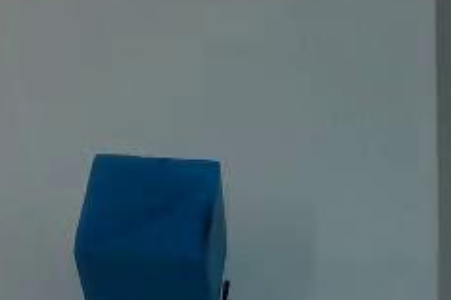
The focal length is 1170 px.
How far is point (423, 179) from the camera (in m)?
0.518
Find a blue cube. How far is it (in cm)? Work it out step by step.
Location: (156, 243)
Edge pixels: (75, 243), (224, 251)
Apparent size = sqrt((224 - 75)^2 + (251 - 243)^2) = 149 px
Physical size: about 5.8 cm
Depth = focal length * physical size / apparent size = 1170 * 5.8 / 149 = 45.5 cm
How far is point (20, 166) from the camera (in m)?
0.521
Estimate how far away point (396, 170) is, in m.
0.522
